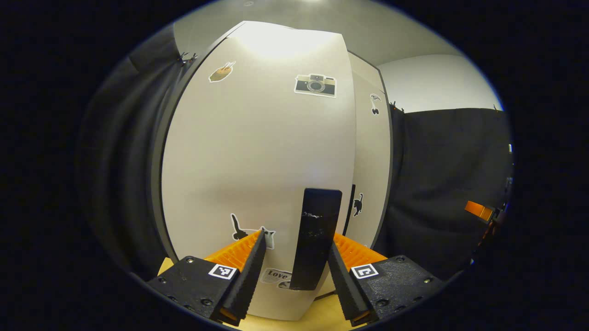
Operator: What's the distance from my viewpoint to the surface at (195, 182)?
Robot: ~0.131 m.
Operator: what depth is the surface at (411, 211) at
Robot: ~0.918 m.
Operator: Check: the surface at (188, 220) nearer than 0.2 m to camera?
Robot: Yes.
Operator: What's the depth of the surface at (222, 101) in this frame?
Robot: ~0.138 m.
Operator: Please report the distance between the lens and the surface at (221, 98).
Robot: ~0.138 m.
